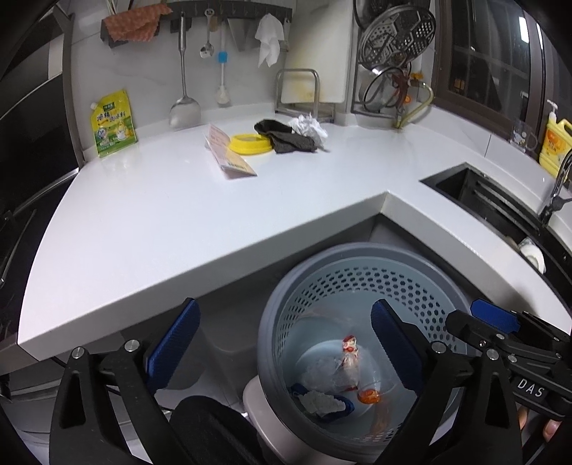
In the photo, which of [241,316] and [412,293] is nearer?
[241,316]

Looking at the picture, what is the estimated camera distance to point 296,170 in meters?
0.30

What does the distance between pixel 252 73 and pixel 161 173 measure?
0.53 meters

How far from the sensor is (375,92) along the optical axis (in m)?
0.48

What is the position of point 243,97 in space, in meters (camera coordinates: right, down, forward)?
(-0.144, -0.476, 0.614)

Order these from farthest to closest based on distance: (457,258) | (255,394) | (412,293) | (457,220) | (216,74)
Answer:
(216,74) → (255,394) → (412,293) → (457,220) → (457,258)

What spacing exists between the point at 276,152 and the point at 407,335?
1.102 feet

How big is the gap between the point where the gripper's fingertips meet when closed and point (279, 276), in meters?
0.13

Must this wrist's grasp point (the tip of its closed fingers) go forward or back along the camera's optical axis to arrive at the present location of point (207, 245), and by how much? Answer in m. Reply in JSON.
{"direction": "forward", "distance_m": 0.050}

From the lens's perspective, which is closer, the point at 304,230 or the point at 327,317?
the point at 304,230

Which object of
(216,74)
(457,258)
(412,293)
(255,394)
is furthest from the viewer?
(216,74)

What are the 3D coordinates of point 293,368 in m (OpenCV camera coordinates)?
(0.013, 0.237, 0.351)

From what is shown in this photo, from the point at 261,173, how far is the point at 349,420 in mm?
456

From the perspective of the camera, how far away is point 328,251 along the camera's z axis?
272 millimetres

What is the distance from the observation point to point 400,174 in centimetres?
32.5

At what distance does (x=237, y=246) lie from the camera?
0.593 ft

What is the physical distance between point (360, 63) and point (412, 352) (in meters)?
0.71

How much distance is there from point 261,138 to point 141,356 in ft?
1.21

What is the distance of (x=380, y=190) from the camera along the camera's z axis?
0.27 metres

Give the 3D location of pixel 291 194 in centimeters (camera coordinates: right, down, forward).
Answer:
(0.6, -5.1, 24.9)

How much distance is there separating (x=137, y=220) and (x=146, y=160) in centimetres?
23.3

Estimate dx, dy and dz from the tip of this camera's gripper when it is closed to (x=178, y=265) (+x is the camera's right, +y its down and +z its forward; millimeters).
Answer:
(-87, -13, 31)

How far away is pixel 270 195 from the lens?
0.24 m

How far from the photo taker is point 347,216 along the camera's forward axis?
0.810ft

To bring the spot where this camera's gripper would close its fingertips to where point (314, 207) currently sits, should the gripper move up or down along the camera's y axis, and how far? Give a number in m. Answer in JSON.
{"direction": "up", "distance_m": 0.069}

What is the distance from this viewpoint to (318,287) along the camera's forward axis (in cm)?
29.7

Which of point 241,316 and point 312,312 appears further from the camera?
point 312,312
